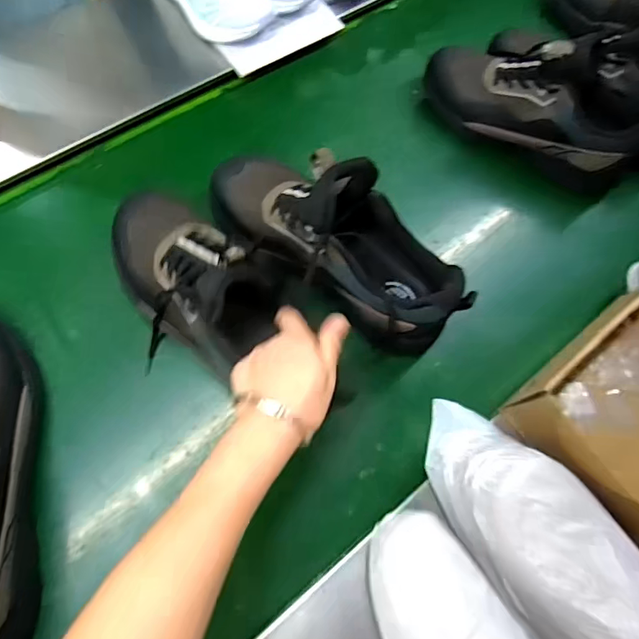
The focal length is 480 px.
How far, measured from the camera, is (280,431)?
366mm

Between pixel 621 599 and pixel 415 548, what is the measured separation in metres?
0.15

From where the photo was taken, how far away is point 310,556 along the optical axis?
0.51 metres

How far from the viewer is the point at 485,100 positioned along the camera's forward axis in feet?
2.09

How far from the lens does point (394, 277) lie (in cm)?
56.3

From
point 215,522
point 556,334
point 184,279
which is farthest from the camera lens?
point 556,334

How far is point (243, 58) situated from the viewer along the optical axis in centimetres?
64.2

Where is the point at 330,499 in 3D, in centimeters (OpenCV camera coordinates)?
(0.7, 17.7, 53.3)

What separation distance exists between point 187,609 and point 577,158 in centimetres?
64.9

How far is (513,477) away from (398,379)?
0.566 ft

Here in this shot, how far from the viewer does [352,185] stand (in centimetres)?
46.9

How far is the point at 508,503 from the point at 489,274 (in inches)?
15.33

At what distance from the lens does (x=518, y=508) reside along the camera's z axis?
0.43 meters

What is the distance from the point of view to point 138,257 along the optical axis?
49.9 cm

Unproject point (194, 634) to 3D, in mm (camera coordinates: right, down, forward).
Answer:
(-77, 181, 311)

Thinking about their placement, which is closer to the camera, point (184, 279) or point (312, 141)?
point (184, 279)

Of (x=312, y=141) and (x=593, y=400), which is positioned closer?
(x=593, y=400)

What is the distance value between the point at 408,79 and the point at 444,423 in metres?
0.52

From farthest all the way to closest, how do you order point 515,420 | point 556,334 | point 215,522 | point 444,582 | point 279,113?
point 556,334 > point 279,113 > point 515,420 > point 444,582 > point 215,522

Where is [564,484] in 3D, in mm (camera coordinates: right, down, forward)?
(200, 129, 448)

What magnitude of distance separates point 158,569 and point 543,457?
1.063 feet

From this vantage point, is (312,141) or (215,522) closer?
(215,522)

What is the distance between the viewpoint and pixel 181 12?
0.64m
